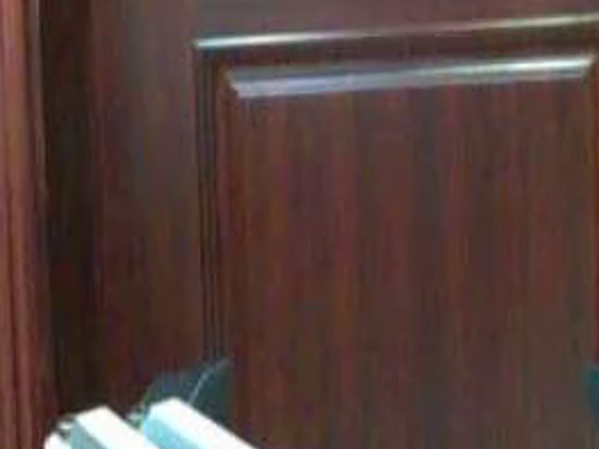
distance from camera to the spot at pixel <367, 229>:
0.736 metres.
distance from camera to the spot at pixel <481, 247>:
0.718 metres.
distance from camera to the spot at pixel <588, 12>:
0.687 metres.
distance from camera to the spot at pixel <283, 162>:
0.745 metres.
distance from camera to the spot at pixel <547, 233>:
0.707 metres.
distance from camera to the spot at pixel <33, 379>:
0.680 metres.
